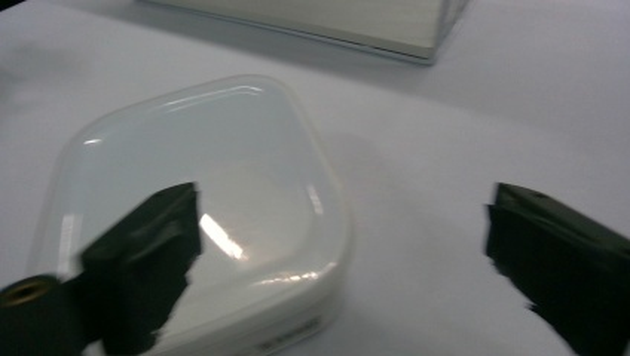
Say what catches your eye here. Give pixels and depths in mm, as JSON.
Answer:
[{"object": "container", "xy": [223, 171], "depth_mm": 220}]

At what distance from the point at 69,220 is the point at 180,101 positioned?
123 millimetres

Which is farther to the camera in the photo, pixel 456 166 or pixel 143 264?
pixel 456 166

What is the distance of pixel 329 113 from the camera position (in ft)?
0.807

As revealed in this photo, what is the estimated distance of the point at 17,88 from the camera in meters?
0.313

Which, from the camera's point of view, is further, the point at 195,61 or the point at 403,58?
the point at 195,61

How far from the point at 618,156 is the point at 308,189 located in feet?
0.624

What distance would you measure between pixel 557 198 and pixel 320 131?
0.497 ft

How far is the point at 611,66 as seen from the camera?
0.245m

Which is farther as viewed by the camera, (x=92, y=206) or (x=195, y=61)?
(x=195, y=61)

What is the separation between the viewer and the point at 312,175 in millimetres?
211

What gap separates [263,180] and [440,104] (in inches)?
5.55

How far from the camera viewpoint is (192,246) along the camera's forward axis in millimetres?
84

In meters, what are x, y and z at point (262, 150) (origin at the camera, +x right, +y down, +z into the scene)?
(-0.037, -0.019, 0.229)

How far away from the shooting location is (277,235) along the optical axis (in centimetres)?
18.7

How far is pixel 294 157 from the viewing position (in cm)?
22.2

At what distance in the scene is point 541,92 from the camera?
0.771 feet

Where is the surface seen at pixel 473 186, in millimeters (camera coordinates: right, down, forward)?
(96, 5, 194)
